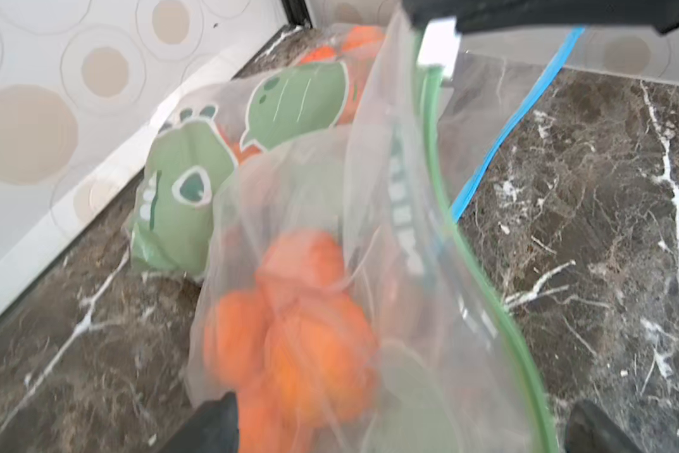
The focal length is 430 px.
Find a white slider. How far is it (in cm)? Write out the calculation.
Location: (438, 38)
Endpoints: (435, 66), (447, 18)
Apparent size = √((447 − 435)² + (66 − 18)²) = 49 px
Physical size ≈ 1.5 cm
Distance from the camera = focal length × physical size / apparent size = 430 × 1.5 / 49 = 13.2 cm
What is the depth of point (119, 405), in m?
0.369
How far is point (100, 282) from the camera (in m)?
0.452
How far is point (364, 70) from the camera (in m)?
0.405
